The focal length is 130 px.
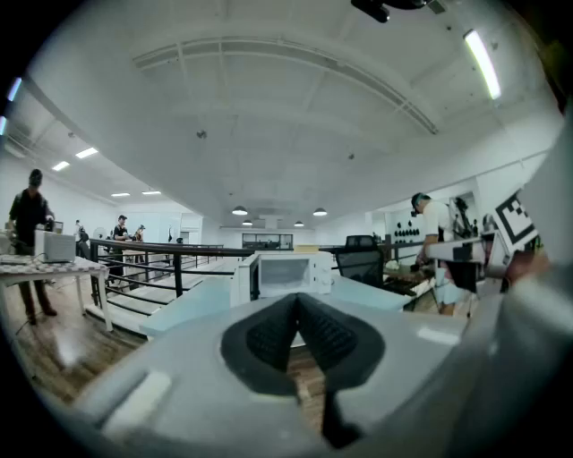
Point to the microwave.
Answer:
(285, 274)

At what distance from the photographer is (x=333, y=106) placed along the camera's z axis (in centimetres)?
209.0

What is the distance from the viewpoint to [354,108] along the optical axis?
206.3cm

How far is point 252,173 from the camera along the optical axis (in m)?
3.84

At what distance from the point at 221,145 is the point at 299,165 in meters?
2.14

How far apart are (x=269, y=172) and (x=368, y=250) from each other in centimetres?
350.7

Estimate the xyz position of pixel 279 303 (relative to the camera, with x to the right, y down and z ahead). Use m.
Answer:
(-0.009, 0.056, 0.090)

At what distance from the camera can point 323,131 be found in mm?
2656

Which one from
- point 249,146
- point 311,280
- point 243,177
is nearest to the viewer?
point 311,280

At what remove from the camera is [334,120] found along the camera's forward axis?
237.0 centimetres

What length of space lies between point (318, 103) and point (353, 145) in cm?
140.5

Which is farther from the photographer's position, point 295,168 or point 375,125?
point 295,168

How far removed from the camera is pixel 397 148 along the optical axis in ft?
9.24

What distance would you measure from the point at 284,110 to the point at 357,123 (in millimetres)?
1609

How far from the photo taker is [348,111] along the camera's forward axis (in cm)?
214.0

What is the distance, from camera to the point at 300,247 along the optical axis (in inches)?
36.45

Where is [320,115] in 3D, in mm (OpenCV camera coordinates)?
(590, -2286, 2293)

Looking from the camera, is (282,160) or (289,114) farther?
(282,160)
